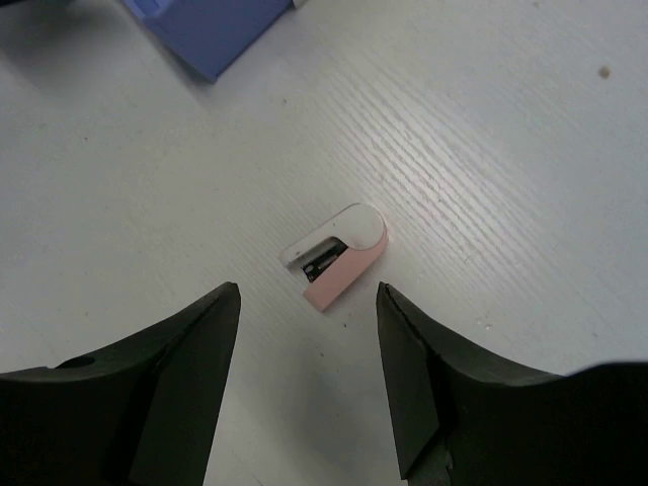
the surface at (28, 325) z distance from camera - 29.6 centimeters
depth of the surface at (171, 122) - 27.4 centimeters
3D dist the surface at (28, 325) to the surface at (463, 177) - 32.8 centimeters
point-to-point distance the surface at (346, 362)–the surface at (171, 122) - 20.2 centimeters
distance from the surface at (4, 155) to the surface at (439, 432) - 36.8 centimeters
